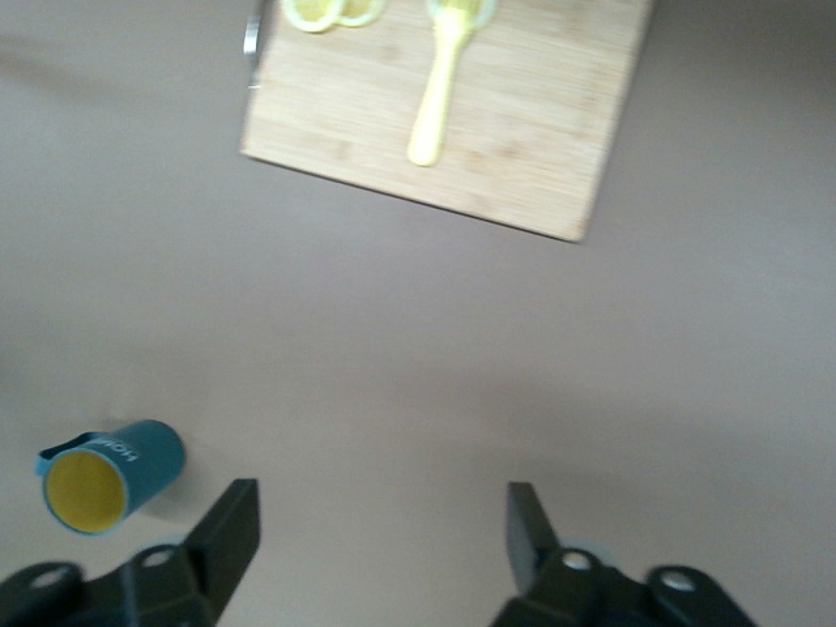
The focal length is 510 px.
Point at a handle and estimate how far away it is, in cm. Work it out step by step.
Position in the image: (427, 131)
Endpoints: (420, 165), (447, 40)
Size in pixels = √((447 - 420)² + (165 - 40)²) = 128 px
Physical size ≈ 11.3 cm
Depth = focal length · physical size / size in pixels = 510 · 11.3 / 128 = 45.0 cm
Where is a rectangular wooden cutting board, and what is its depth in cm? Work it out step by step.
Position in the image: (544, 75)
Endpoints: (272, 33), (617, 122)
Size in pixels = √((617 - 272)² + (122 - 33)²) = 356 px
Physical size ≈ 33.3 cm
Depth = focal length · physical size / size in pixels = 510 · 33.3 / 356 = 47.7 cm
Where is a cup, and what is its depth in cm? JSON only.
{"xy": [99, 476], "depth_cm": 47.5}
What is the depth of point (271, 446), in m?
0.53
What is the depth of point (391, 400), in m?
0.51
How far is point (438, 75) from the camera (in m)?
0.46
